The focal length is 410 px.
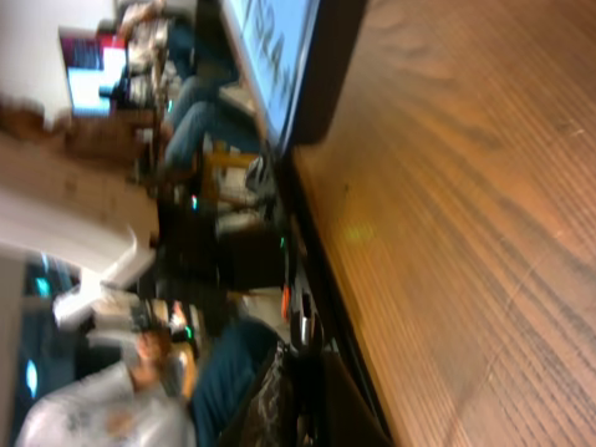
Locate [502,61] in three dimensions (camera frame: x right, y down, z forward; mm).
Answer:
(96, -76, 185)

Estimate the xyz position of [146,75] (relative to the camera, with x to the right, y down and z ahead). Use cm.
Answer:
(-84.9, -83.2, 228.9)

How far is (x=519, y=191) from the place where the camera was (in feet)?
0.590

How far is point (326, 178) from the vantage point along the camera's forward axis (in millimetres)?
365

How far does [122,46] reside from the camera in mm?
2281

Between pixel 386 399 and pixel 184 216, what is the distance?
0.215 meters

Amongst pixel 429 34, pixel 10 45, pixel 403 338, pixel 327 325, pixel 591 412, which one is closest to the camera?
pixel 591 412

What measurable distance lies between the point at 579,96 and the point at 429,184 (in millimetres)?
94

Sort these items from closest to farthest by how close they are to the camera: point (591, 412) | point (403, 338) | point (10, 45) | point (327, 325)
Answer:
point (591, 412) → point (403, 338) → point (327, 325) → point (10, 45)

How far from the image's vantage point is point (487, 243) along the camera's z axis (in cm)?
19.9

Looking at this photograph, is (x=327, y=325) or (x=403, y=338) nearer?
(x=403, y=338)

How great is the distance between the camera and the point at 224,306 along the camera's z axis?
352 millimetres

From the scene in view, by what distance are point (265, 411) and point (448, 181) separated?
190 millimetres

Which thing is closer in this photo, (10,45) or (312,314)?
(312,314)

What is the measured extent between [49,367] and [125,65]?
2.355 meters

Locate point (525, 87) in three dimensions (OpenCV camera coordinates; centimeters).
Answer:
(10.1, -6.0, 17.4)

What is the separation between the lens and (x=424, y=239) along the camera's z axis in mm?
243

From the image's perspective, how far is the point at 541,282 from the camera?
6.75 inches

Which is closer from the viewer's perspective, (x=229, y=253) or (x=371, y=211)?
(x=371, y=211)

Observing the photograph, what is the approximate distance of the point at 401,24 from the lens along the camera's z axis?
0.254 metres

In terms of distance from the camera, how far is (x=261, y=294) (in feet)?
1.183

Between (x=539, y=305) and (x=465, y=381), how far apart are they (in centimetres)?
6.8

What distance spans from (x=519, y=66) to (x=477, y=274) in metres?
0.102
